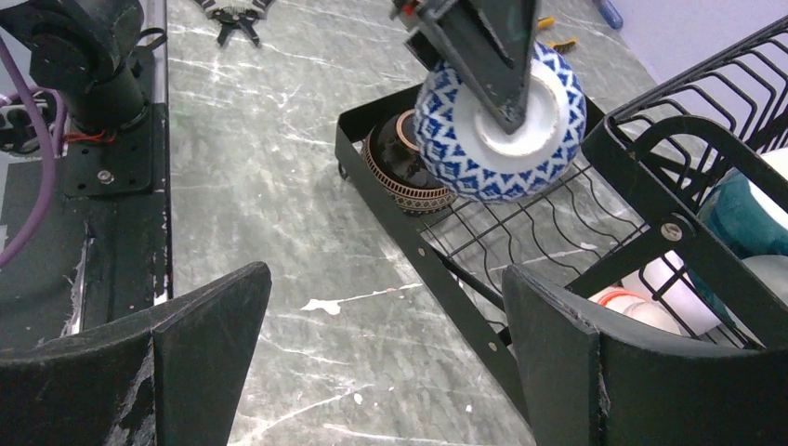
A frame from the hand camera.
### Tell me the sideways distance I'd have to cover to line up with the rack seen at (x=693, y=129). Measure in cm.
11.4 centimetres right.

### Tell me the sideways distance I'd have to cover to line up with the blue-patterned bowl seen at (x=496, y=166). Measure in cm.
6.3 centimetres right.

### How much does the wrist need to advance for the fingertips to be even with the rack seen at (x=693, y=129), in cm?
4.0 centimetres.

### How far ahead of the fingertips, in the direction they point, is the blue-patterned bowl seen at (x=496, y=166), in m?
0.101 metres.

